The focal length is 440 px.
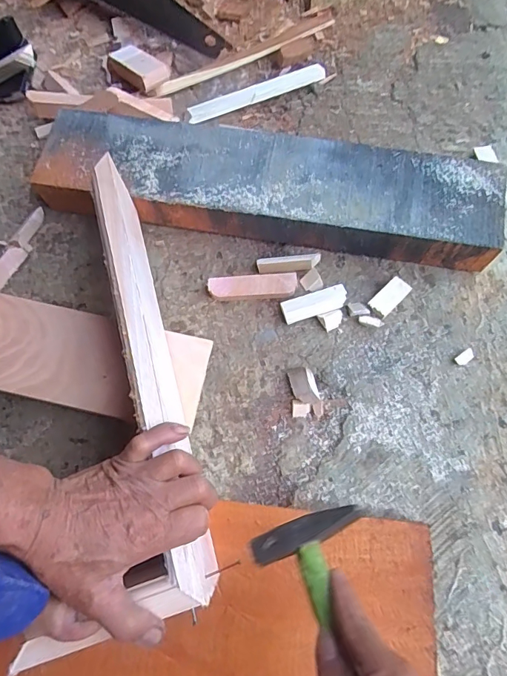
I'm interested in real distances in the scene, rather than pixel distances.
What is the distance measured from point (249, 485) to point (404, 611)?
0.192m

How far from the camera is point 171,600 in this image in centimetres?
33.4

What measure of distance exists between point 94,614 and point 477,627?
0.374 meters

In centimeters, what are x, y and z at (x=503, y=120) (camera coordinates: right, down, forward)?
(35.6, -31.0, 63.0)

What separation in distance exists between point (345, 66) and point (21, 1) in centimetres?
54.5

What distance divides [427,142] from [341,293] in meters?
0.274

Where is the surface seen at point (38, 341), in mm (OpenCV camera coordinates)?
(-250, 4, 512)

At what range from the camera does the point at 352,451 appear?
0.499 m

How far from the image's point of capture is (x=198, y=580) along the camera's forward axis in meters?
0.339

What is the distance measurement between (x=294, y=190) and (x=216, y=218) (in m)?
0.102

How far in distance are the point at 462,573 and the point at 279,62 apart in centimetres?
73.0

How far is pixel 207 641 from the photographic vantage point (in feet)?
1.381

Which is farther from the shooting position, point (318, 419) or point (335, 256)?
point (335, 256)

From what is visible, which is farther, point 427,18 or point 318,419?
point 427,18

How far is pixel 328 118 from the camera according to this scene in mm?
651

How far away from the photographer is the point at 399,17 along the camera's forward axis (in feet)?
2.309

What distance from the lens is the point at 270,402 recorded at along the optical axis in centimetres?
52.6

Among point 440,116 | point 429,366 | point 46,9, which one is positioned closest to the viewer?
point 429,366

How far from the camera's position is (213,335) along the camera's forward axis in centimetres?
55.0

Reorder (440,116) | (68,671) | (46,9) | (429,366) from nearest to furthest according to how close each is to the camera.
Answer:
(68,671) < (429,366) < (440,116) < (46,9)

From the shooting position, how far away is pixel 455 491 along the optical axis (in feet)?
1.580

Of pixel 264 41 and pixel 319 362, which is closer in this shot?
pixel 319 362

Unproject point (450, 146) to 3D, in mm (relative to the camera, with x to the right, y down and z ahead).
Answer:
(276, -269, 621)
